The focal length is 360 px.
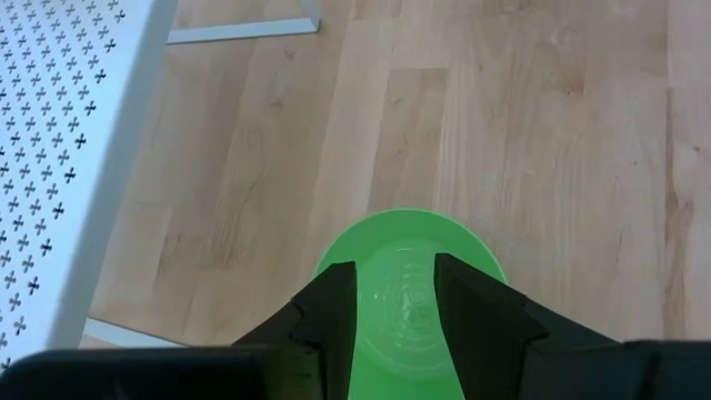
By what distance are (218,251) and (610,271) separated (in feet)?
0.951

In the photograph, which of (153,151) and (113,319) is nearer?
(113,319)

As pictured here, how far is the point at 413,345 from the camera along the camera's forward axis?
0.235 m

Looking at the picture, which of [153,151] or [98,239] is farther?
[153,151]

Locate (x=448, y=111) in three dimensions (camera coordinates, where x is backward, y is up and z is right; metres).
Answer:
(-0.277, 0.071, 0.069)

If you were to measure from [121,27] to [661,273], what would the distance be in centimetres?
32.3

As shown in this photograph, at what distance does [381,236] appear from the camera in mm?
237

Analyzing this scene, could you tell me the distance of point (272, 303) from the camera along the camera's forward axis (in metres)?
0.282

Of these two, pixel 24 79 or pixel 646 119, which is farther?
pixel 646 119

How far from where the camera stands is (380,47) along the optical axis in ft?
1.014

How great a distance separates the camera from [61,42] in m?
0.184

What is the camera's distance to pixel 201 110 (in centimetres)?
35.6

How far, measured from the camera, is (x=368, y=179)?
0.283 metres

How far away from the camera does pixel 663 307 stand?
0.208 meters

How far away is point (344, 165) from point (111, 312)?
10.05 inches

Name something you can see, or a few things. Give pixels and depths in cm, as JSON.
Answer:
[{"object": "pale wooden desk", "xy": [533, 132], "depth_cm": 25.4}, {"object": "white perforated rack", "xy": [67, 145], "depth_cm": 16.2}, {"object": "plain green mini bowl", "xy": [408, 277], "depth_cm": 24.6}]

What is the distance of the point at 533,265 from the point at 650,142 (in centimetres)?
10.9

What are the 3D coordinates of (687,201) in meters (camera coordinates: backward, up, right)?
(-0.216, 0.001, 0.200)
